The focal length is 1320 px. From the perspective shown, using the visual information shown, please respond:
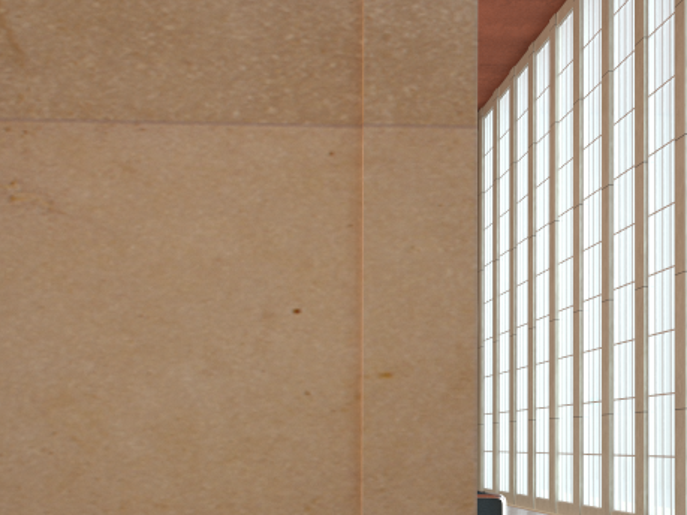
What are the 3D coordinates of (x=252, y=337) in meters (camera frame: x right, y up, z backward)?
(-0.43, -0.38, -6.26)

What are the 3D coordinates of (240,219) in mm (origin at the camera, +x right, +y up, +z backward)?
(-490, 176, -6334)

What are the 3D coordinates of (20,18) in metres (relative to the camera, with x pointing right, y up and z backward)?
(-1.52, 1.11, -6.37)

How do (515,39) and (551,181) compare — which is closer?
(551,181)

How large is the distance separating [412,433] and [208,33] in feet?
6.98

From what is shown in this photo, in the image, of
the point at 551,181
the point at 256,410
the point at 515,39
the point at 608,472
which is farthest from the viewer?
the point at 515,39

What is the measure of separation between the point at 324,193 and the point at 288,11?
0.89 meters

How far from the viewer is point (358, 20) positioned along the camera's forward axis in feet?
21.4

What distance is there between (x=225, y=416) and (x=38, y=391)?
0.88m

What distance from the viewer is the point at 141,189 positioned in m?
6.31

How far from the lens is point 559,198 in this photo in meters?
47.8

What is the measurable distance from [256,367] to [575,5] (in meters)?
41.5

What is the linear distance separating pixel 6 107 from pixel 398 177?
1.87 metres

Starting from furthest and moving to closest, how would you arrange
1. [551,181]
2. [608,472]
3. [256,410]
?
[551,181] > [608,472] > [256,410]

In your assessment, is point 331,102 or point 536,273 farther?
point 536,273

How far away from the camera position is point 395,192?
6394 mm

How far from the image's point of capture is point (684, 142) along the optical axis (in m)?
34.7

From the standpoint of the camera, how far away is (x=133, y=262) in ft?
20.5

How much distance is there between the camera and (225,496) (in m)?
6.15

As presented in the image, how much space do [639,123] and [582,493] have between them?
1240cm

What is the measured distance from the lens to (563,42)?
47947 millimetres

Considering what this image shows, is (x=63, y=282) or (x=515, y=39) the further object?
(x=515, y=39)

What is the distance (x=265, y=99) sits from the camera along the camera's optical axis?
6.43 metres
